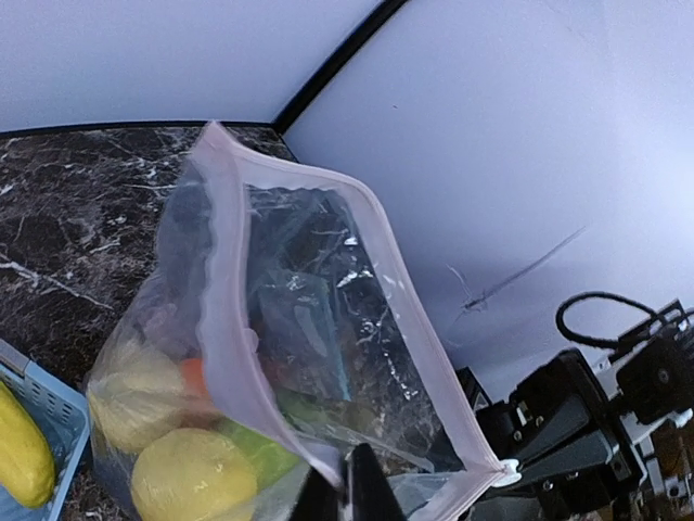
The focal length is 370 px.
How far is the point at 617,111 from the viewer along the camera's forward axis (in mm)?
513

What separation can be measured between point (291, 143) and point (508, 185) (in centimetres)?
51.8

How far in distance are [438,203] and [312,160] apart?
0.319m

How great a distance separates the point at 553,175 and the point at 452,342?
42.1cm

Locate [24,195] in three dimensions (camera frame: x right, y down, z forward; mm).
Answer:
(-369, -78, 325)

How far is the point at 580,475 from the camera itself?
163mm

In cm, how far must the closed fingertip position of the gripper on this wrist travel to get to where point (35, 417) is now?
31.2

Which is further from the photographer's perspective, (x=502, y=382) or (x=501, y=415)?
(x=502, y=382)

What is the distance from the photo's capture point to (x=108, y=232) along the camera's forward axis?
1.285 feet

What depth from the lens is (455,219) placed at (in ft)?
2.405

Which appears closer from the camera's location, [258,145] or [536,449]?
[536,449]

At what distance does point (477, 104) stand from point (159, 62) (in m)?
0.575

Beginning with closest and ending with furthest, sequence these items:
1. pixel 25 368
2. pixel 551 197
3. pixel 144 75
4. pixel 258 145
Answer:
pixel 25 368 < pixel 144 75 < pixel 551 197 < pixel 258 145

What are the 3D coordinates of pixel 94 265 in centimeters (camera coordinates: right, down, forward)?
(-27.3, 0.4, 35.8)

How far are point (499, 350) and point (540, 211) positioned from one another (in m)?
0.312

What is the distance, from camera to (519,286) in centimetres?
69.6

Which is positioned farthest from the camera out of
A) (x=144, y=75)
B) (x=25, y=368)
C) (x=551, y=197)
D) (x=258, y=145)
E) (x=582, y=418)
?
(x=258, y=145)

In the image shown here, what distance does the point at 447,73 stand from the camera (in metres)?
0.661

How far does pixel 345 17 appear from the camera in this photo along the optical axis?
65.1 cm

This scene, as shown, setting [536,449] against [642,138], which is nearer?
[536,449]

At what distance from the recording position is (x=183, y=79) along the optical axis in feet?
1.768

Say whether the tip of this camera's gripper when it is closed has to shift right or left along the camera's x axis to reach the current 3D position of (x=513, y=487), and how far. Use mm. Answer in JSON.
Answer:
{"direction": "right", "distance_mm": 82}

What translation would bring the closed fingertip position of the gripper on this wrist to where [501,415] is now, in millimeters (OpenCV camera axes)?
(258, 189, 427)

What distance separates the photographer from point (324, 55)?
733mm

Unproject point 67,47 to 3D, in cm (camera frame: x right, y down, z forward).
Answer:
(-34.3, -27.3, 33.0)

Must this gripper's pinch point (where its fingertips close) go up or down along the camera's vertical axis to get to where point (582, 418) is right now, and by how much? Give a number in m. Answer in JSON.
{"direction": "down", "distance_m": 0.030}

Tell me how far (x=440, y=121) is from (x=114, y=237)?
2.033 ft
